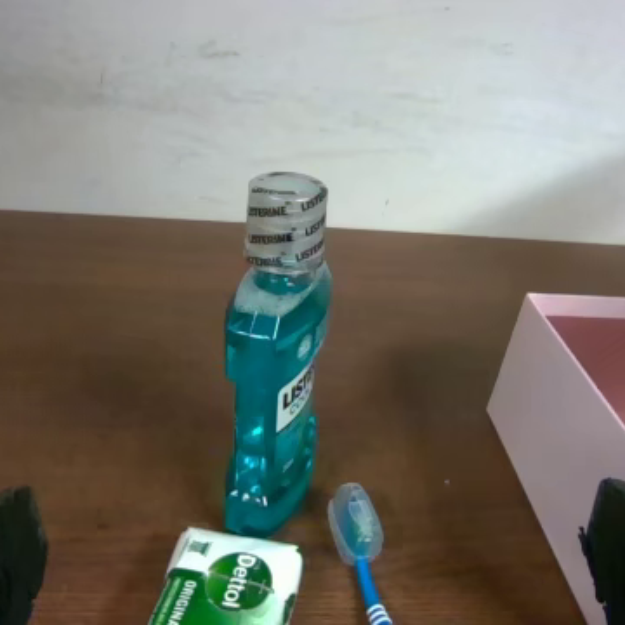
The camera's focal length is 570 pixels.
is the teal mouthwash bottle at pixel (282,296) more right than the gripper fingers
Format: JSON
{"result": false}
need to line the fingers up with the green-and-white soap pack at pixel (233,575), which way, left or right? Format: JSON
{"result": "left"}
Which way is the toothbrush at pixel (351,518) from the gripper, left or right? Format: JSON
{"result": "right"}
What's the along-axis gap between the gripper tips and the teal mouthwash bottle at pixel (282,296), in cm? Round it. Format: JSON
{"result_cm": 13}
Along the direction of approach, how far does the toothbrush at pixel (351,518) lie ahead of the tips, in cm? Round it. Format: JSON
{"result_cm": 13}
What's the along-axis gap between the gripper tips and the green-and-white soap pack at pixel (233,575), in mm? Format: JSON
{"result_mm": 89}
